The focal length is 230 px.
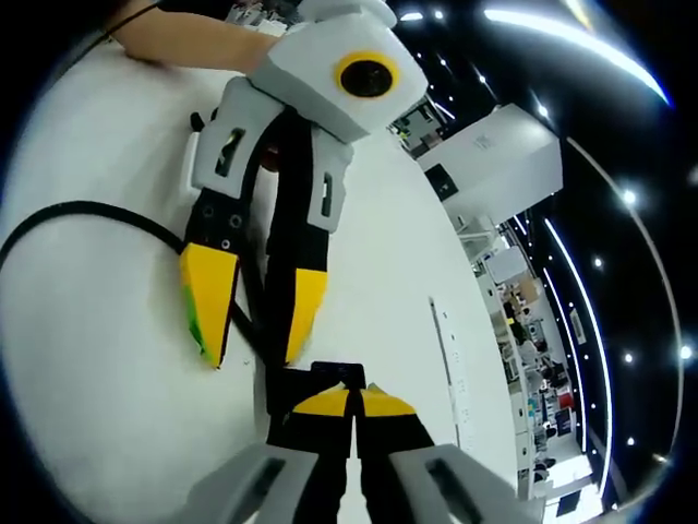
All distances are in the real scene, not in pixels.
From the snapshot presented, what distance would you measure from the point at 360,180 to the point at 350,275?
0.604ft

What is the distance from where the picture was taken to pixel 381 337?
0.183 m

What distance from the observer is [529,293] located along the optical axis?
2132 millimetres

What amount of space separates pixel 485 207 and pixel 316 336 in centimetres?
293.2

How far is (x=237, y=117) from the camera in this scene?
7.9cm

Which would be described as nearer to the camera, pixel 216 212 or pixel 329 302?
pixel 216 212

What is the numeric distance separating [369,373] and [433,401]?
10.6 centimetres

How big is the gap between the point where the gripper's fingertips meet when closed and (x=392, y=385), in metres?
0.053

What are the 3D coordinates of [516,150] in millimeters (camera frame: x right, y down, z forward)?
(1976, -1487, 1911)

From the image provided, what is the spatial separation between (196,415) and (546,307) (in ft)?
21.386

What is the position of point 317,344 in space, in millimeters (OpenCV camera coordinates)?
(-20, 42, 132)

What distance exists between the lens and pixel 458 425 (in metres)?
0.215

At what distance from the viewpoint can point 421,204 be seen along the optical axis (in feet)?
1.936

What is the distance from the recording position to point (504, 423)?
16.42 inches

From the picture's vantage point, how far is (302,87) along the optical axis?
83mm

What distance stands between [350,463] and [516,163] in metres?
3.043

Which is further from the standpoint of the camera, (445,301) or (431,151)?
(431,151)

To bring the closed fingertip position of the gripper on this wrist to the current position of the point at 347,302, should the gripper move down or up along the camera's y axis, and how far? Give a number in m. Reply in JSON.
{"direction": "up", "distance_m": 0.034}

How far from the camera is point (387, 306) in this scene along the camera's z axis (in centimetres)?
21.2

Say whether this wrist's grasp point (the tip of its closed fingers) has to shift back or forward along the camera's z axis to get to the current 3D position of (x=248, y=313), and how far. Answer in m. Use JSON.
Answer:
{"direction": "back", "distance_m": 0.020}

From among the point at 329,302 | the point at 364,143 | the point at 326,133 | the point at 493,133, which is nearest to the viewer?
the point at 326,133

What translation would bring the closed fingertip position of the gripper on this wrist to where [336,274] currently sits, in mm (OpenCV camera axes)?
(-23, -55, 48)

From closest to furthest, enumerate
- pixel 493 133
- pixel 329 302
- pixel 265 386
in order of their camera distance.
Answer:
pixel 265 386 < pixel 329 302 < pixel 493 133

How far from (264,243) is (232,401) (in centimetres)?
9.4

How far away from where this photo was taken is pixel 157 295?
0.241 feet

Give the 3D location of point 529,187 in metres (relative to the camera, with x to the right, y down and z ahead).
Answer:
(2.281, -1.115, 2.121)

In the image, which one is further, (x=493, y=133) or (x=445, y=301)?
(x=493, y=133)
